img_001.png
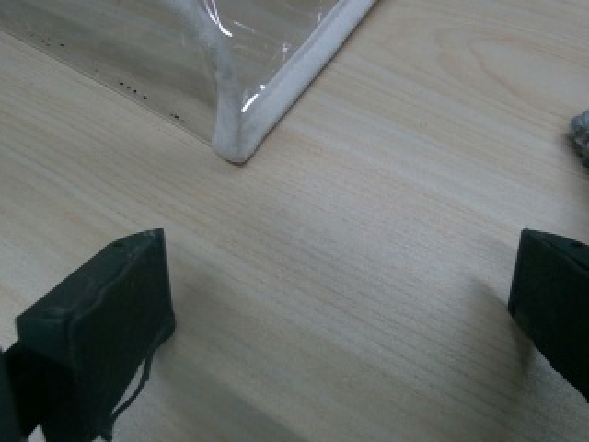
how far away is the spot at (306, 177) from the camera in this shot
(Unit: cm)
Roughly 11.9 centimeters

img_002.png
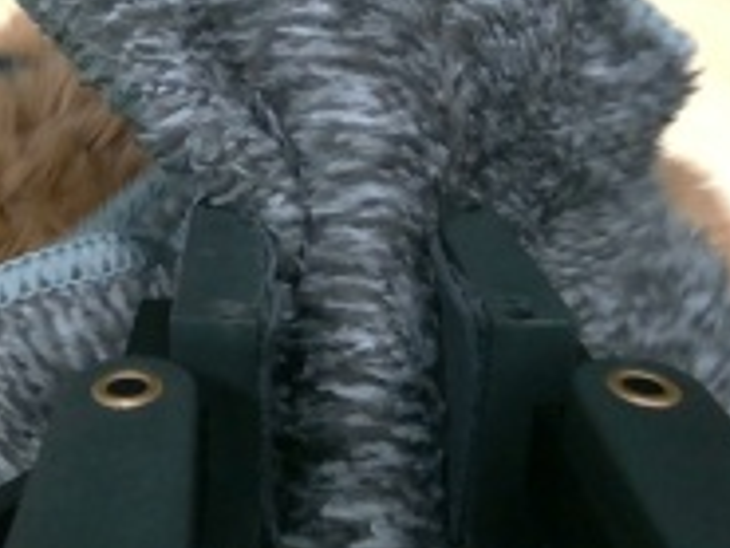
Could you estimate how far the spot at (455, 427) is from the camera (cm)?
Roughly 8.5 centimeters

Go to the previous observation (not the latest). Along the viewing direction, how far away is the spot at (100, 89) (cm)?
Roughly 13.8 centimeters

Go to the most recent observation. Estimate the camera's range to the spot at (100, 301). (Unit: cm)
Roughly 9.1 centimeters

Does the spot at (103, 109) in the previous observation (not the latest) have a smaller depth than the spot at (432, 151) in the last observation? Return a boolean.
False

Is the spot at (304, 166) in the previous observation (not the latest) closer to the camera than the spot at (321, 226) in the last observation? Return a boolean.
False

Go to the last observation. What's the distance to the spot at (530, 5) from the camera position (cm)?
Roughly 11.1 centimeters

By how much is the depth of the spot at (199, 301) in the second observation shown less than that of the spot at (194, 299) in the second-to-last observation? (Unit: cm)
2.6 centimeters

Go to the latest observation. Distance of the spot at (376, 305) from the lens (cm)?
Roughly 8.8 centimeters

